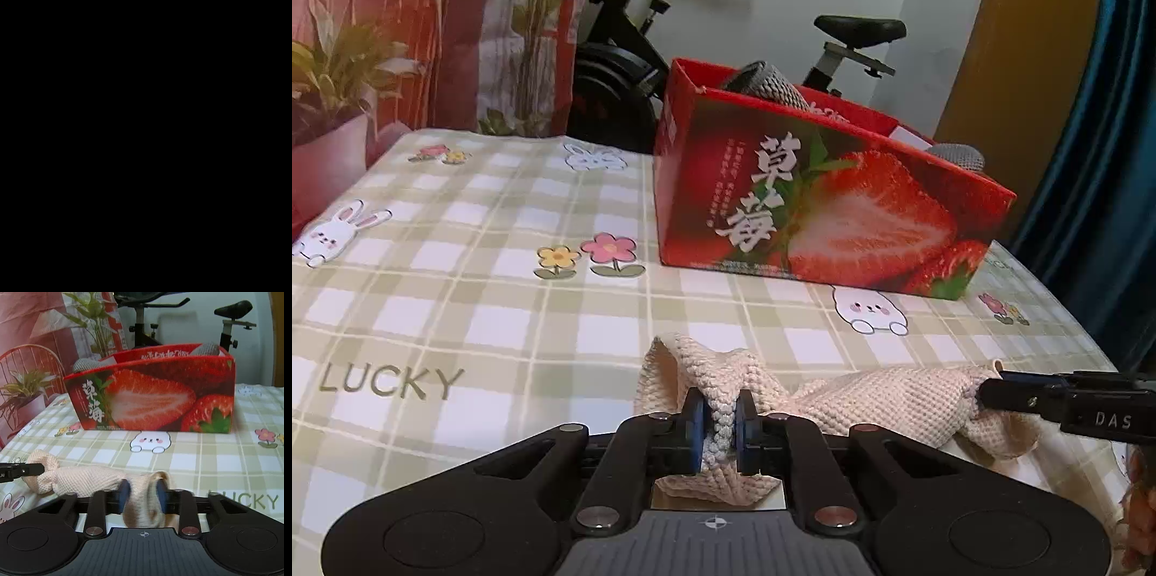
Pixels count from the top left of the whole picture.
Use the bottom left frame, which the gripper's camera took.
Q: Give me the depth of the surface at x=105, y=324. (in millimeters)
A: About 807 mm
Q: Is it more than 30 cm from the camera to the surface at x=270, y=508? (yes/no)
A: No
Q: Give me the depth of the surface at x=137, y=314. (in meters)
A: About 0.917 m
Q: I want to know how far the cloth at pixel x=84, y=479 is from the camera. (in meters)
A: About 0.158 m
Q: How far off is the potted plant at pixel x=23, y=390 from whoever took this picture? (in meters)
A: About 0.532 m
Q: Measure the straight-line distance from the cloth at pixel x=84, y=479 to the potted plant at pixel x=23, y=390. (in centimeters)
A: About 61.8 cm
